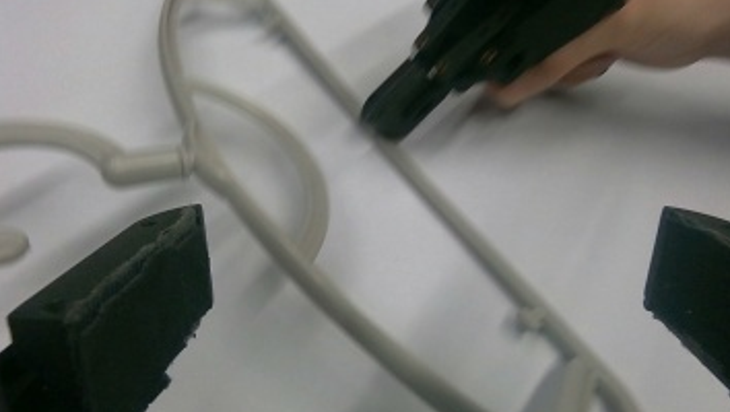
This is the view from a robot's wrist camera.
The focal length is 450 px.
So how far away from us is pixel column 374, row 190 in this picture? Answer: ~22.5 cm
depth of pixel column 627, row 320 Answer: ~19.0 cm
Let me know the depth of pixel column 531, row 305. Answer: ~19.1 cm
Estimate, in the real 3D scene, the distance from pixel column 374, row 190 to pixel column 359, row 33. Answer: ~14.2 cm
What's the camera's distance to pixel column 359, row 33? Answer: ~31.1 cm
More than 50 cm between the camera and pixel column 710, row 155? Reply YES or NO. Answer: NO
